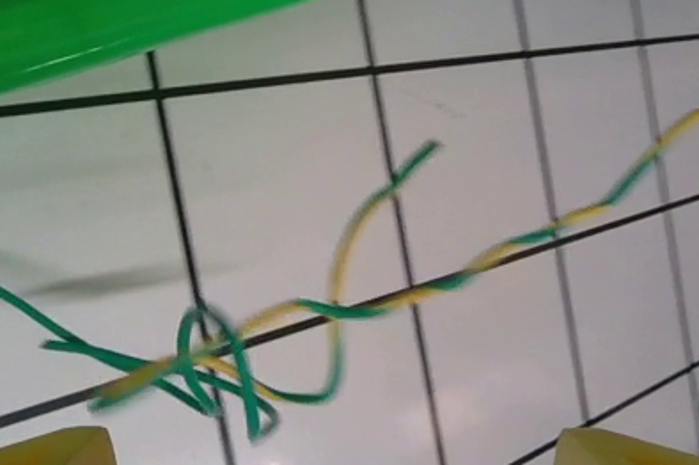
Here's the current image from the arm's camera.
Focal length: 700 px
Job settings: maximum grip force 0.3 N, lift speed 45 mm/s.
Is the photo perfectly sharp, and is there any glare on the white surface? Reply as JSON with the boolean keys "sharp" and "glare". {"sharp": false, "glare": true}
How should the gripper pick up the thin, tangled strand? Grip it gently along a free stretch away from the tangle and lift slowly so the loops don't pull tighter.
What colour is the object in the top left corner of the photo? Bright green
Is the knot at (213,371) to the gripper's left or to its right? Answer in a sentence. For alignment with the knot at (213,371), the direction of travel is left.
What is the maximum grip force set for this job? 0.3 N
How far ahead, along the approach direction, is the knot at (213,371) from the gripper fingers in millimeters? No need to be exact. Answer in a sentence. Along where the gripper points, the separation between its tips and the knot at (213,371) is 141 mm.
